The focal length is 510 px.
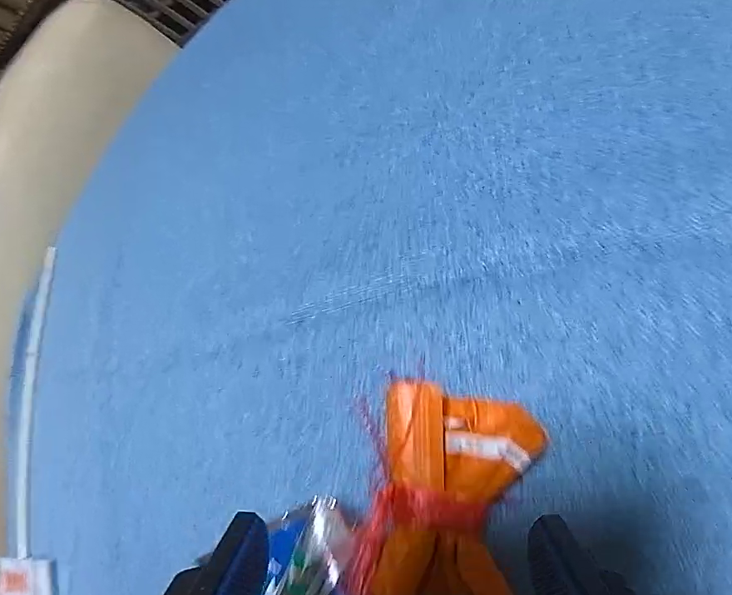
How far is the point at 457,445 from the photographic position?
0.457 ft

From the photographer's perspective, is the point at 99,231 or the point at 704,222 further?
the point at 99,231

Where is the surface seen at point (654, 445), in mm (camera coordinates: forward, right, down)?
(122, 81, 39)

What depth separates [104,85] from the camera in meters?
0.654

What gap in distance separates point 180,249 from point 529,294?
0.235m

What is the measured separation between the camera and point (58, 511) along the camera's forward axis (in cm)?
33.5

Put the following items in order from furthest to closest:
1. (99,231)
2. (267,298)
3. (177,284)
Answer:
(99,231)
(177,284)
(267,298)

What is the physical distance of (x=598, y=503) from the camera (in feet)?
0.411

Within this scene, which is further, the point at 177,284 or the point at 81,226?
the point at 81,226

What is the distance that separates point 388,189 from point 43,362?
0.418 metres

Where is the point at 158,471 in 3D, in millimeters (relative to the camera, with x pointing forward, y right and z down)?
(257, -118, 93)

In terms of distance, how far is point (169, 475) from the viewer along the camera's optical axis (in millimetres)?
250

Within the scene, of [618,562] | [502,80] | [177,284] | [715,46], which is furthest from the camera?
[177,284]

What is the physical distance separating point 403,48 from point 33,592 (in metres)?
0.461

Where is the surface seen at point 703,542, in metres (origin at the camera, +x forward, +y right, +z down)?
(0.103, 0.091, 0.062)

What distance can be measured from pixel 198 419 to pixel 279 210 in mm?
116

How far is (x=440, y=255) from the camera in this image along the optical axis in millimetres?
191

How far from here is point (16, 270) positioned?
53.2 cm

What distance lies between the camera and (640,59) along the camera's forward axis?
168 mm

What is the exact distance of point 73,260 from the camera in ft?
1.542

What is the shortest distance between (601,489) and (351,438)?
3.70 inches

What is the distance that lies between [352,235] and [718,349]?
153 millimetres

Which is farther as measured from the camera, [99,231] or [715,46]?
[99,231]
